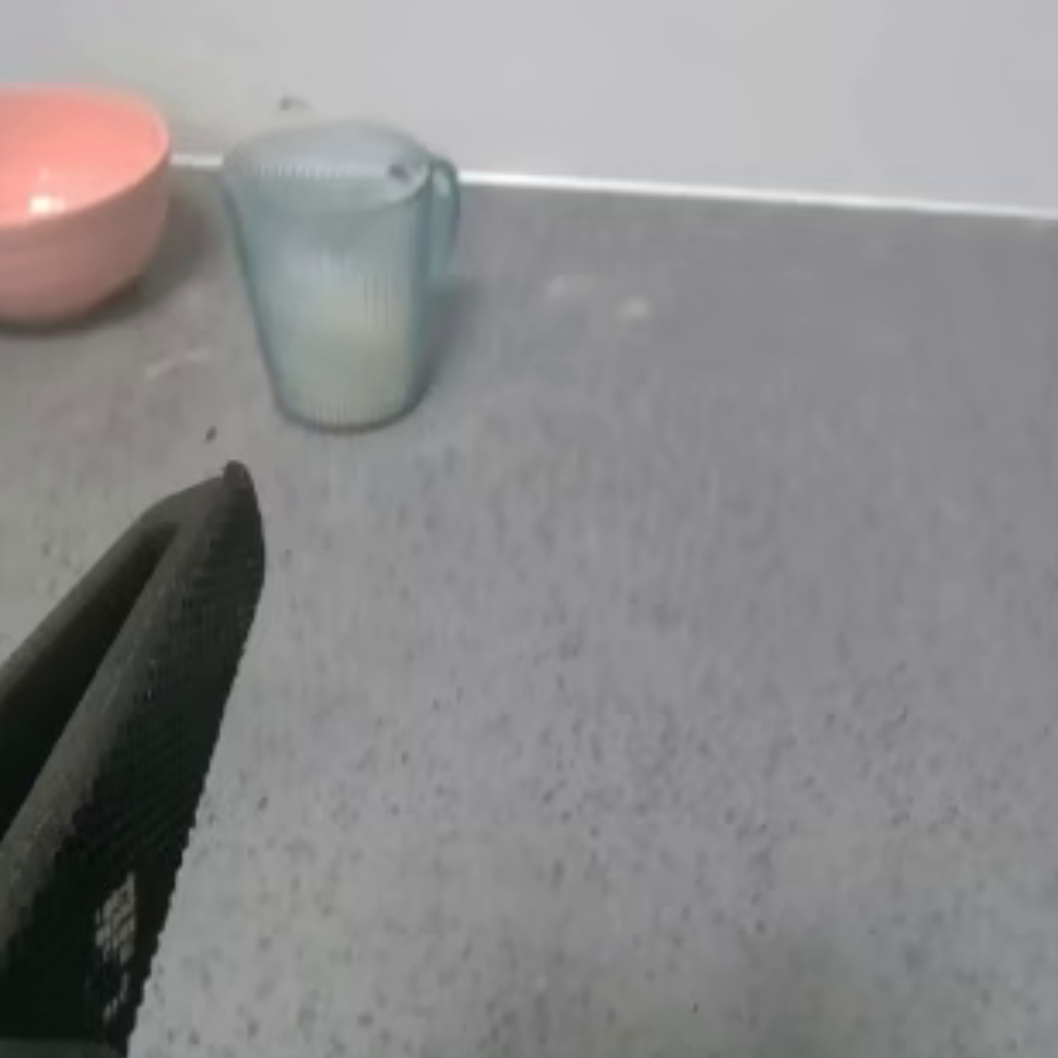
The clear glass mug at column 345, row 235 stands 11 cm high.
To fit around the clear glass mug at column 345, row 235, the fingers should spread 8 cm.
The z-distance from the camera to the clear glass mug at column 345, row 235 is 42 cm.
